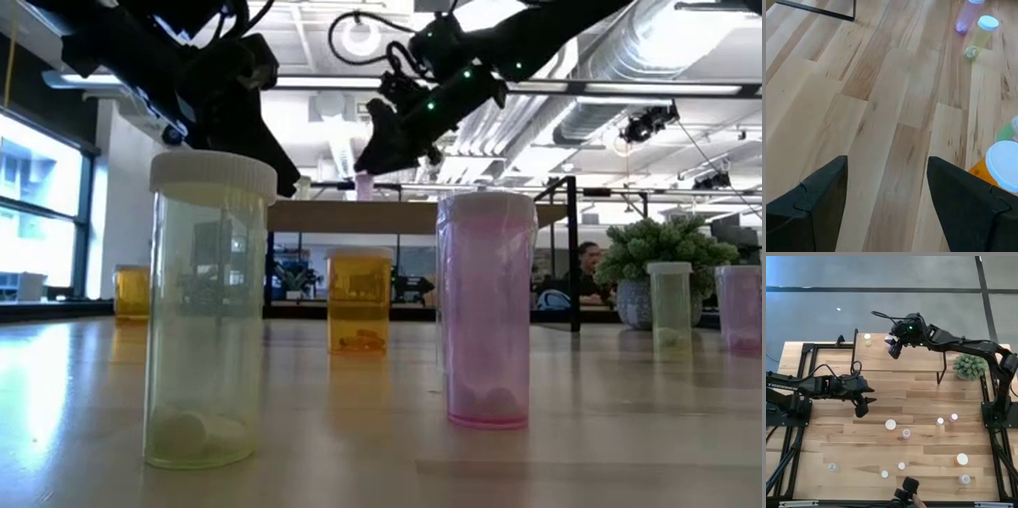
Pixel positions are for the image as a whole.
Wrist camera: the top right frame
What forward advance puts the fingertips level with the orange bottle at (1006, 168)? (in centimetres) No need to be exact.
About 7 centimetres

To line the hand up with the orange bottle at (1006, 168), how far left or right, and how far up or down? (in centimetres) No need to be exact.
10 centimetres right / 4 centimetres down

